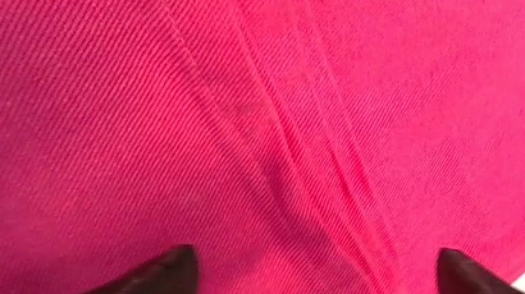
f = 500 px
end effector to the pink cloth located at (380,45) axial (centimeters):
7
sideways move to the pink cloth located at (380,45) (centimeters):
right by 2
